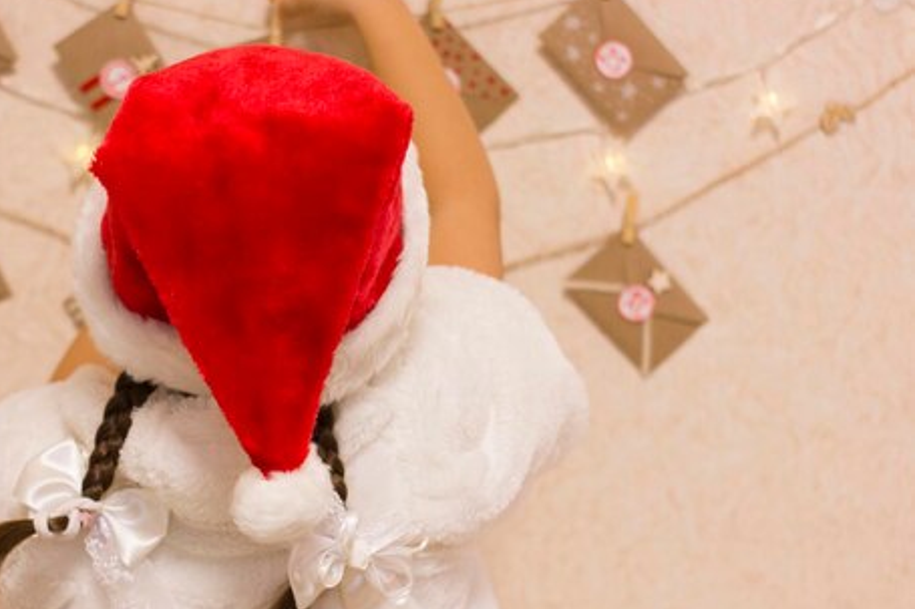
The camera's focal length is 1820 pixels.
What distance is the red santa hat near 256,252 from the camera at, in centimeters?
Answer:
112.7 cm
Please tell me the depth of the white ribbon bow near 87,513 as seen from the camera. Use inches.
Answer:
51.9 in
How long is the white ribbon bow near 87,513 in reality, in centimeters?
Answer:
11.3 cm
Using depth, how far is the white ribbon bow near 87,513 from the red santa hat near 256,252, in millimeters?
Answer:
292 mm
